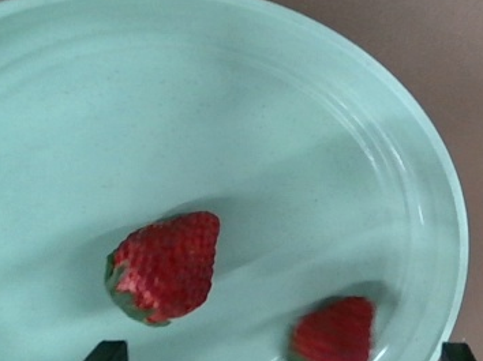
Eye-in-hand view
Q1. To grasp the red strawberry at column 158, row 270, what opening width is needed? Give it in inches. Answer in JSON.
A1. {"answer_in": 1.3}

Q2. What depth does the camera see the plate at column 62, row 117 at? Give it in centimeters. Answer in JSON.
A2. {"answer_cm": 15.6}

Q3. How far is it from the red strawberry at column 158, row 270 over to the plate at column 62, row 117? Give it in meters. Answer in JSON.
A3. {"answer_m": 0.054}

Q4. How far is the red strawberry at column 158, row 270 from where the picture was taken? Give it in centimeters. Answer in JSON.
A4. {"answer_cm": 15.9}

